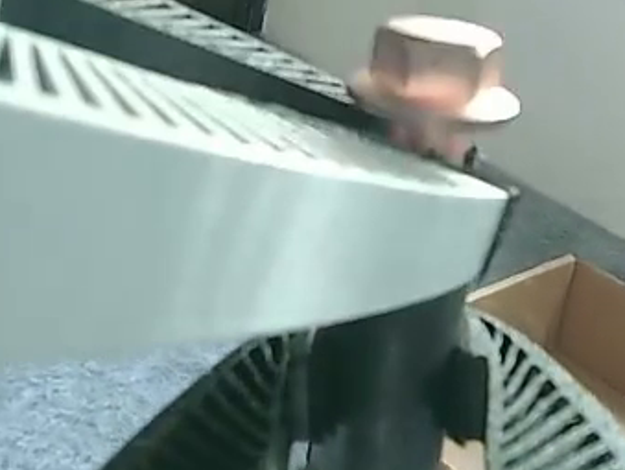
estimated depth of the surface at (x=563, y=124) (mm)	546
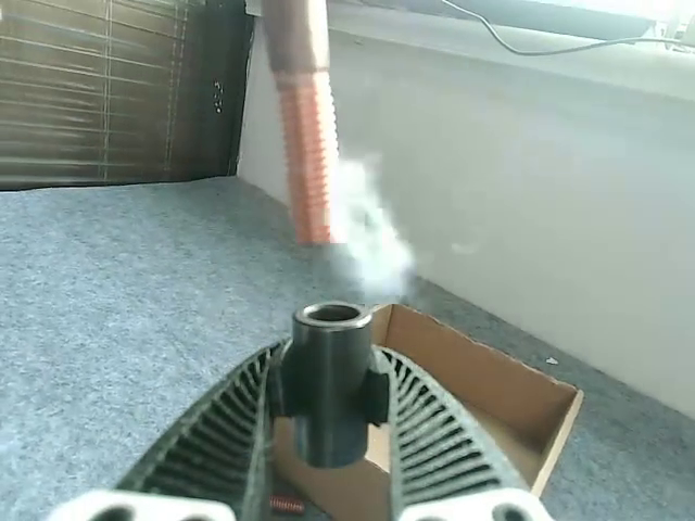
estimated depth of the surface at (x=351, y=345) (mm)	107
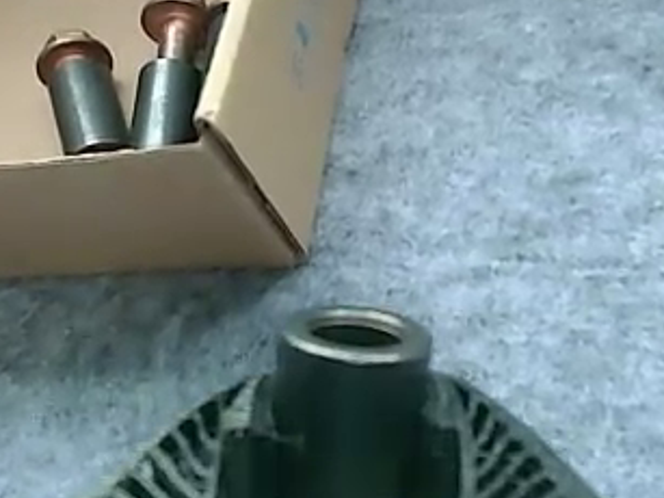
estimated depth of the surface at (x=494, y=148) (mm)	228
